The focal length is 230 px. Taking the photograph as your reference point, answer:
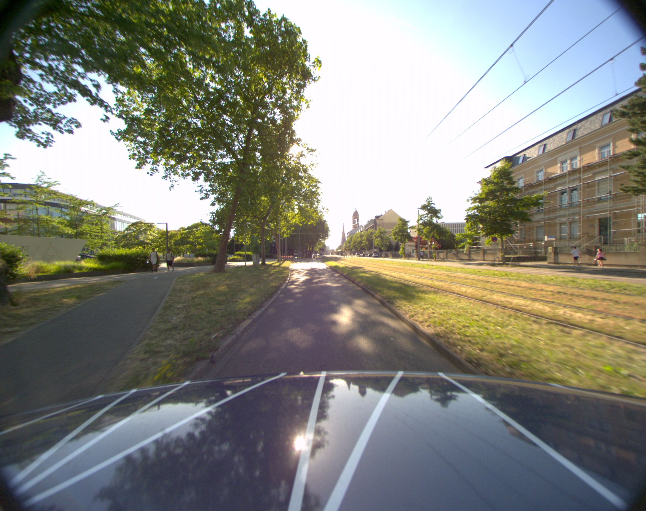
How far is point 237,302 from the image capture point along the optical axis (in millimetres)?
7429

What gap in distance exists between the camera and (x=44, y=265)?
12.3 m

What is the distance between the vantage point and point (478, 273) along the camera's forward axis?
14.7 metres

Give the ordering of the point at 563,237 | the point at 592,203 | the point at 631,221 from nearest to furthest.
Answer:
1. the point at 631,221
2. the point at 592,203
3. the point at 563,237

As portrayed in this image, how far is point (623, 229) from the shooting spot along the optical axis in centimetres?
2456

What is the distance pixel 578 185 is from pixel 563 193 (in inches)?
90.7

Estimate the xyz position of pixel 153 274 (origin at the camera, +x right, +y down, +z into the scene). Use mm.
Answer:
(-12348, 1154, 16369)

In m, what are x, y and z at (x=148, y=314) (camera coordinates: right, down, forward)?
(-4.58, 1.46, 5.90)

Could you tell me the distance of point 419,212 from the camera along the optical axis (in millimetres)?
47685

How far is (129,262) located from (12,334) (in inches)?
558

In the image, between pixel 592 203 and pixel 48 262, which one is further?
pixel 592 203

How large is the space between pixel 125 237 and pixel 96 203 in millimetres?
9744

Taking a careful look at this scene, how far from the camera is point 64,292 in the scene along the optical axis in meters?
8.65

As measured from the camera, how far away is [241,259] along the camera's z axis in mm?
38522

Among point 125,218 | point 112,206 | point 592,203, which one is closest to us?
point 592,203

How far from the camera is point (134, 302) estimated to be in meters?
7.19

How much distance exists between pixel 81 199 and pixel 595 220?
70567 mm

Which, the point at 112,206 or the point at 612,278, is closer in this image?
the point at 612,278

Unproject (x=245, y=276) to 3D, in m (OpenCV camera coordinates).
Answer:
(-5.38, 1.27, 15.52)

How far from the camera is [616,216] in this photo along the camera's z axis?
25119 millimetres

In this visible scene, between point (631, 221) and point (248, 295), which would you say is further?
point (631, 221)

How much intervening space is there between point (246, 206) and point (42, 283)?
10549mm

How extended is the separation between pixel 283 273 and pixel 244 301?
10.8 metres
